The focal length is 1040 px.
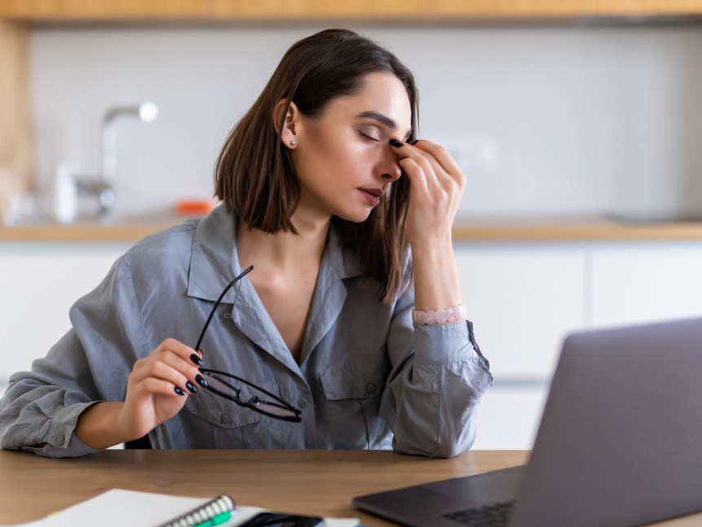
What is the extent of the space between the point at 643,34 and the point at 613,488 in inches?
104

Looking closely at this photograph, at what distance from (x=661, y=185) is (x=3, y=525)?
9.19 ft

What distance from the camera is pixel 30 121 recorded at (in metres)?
3.39

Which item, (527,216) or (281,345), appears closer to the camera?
(281,345)

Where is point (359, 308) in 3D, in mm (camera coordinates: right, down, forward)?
(13, 67, 1550)

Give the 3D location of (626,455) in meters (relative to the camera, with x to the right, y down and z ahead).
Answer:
(0.25, 0.18, 0.95)

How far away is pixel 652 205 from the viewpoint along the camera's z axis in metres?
3.40

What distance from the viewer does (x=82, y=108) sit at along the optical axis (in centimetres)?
340

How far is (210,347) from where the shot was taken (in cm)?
149

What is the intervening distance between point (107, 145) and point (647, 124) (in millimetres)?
1752

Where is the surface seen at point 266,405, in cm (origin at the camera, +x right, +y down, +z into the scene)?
(-12, 20, 147)

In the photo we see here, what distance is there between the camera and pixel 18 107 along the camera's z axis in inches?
129

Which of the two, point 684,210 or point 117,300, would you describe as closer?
point 117,300

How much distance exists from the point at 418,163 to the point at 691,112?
219 centimetres

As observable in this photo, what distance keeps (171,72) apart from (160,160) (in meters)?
0.29

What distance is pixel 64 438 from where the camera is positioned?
124 centimetres

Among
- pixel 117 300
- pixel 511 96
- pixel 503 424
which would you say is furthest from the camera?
pixel 511 96

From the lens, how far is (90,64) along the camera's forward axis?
3.39 meters

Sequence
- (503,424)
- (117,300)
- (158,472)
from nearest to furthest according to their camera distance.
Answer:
(158,472), (117,300), (503,424)

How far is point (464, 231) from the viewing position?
2796 mm

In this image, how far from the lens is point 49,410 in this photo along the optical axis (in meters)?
1.29

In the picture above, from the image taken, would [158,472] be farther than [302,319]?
No

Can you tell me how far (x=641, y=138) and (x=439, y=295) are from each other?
2.22 m
